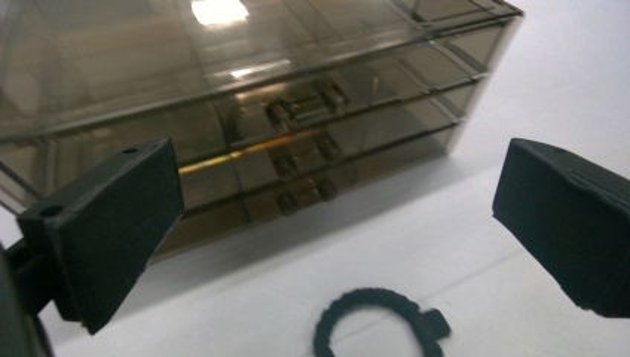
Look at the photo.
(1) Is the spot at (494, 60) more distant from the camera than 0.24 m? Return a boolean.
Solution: false
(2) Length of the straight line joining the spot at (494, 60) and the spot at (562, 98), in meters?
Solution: 0.155 m
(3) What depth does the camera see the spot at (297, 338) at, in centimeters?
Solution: 15.9 cm
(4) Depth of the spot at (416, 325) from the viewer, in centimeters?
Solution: 16.1 cm
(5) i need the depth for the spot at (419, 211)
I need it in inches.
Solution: 8.1 in
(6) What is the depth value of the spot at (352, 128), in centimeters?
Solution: 16.7 cm
